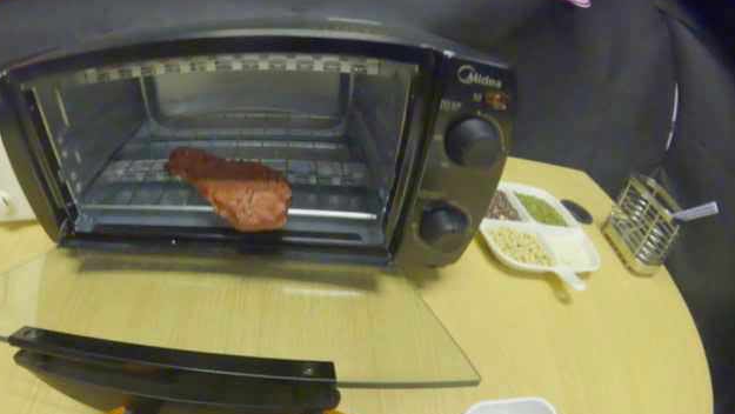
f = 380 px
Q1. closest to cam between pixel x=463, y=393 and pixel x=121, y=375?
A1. pixel x=121, y=375

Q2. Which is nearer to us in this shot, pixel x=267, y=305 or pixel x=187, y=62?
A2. pixel x=187, y=62

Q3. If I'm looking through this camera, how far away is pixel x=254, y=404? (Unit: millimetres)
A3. 114

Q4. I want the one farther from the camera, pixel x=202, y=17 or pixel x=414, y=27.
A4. pixel x=414, y=27

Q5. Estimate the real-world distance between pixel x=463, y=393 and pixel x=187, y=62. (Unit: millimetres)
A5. 290

